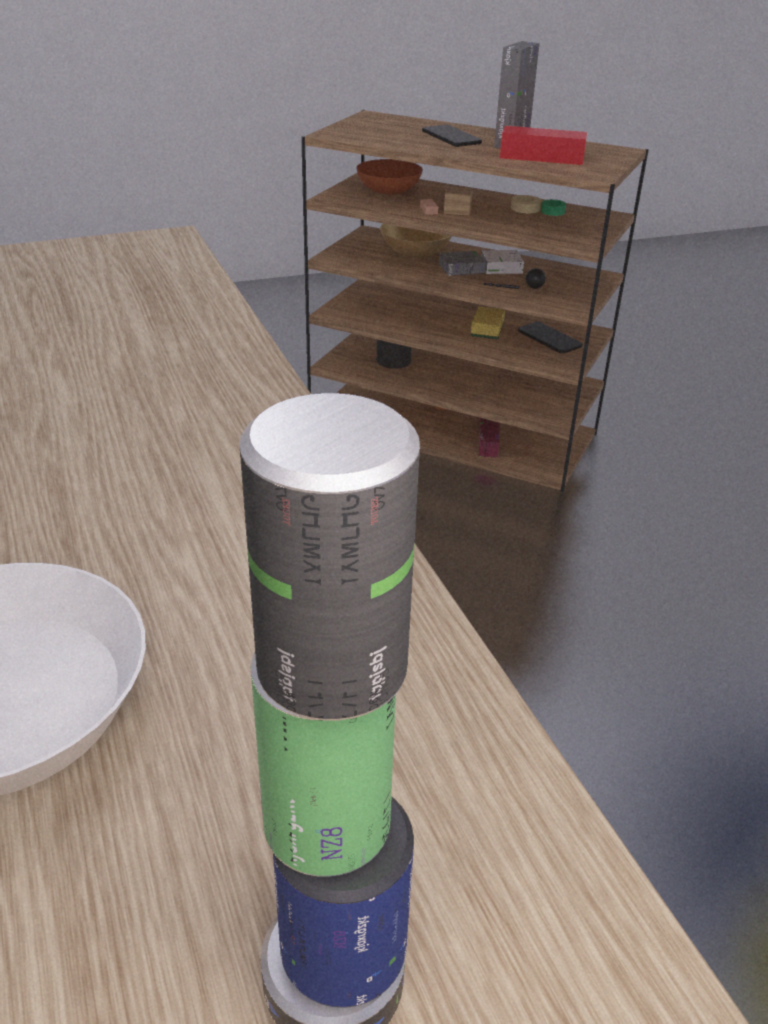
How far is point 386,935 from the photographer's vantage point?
0.491 m

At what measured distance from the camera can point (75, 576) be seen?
810 mm

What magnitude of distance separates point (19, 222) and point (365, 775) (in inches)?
106.93

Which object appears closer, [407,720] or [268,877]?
[268,877]

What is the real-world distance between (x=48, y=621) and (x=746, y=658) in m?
1.297

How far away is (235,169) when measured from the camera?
2.855 m

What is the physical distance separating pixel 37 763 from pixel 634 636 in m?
1.292

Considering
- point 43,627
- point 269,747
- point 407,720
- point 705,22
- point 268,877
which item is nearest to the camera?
point 269,747

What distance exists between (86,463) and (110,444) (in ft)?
0.144

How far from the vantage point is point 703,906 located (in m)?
1.287

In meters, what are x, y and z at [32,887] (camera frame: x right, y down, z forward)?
(-0.231, 0.247, 0.615)

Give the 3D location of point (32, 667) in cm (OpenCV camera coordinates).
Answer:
(-29.0, 12.8, 77.1)

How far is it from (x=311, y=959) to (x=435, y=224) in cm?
164.4

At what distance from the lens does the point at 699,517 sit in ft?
6.691

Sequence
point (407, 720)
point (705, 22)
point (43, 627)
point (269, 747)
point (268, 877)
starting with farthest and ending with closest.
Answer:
1. point (705, 22)
2. point (43, 627)
3. point (407, 720)
4. point (268, 877)
5. point (269, 747)

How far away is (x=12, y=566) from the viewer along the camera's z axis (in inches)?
32.02

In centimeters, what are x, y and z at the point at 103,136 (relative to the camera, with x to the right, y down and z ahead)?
(-80.4, -107.7, 267.9)

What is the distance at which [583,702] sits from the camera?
158.9 cm

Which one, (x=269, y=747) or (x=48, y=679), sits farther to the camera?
(x=48, y=679)

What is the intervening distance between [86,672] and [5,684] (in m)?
0.063

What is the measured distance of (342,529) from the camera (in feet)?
1.073

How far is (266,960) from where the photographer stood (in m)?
0.544
